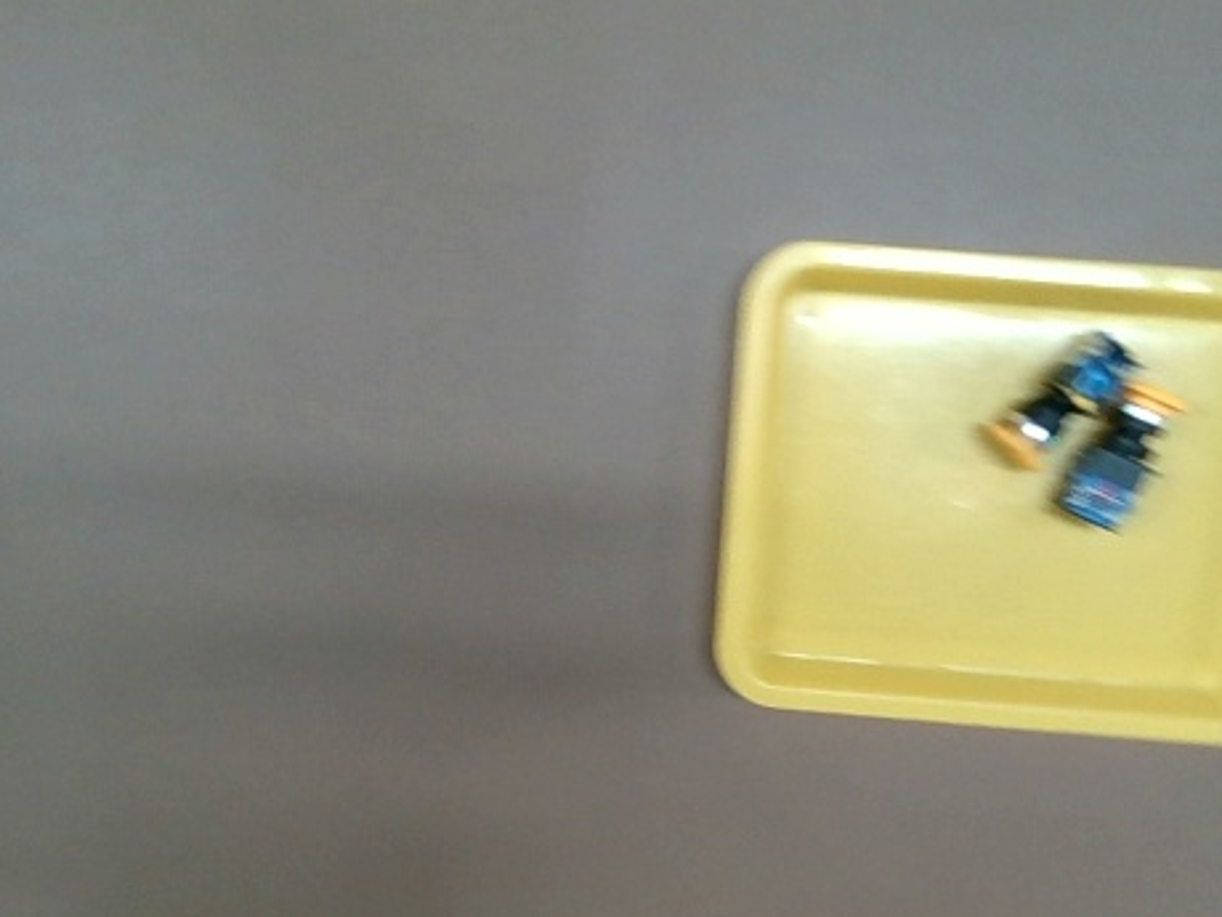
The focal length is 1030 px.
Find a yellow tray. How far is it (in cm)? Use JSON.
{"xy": [904, 578], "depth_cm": 61.7}
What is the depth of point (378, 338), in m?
0.600
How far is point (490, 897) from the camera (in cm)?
67.8
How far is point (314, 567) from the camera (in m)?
0.633
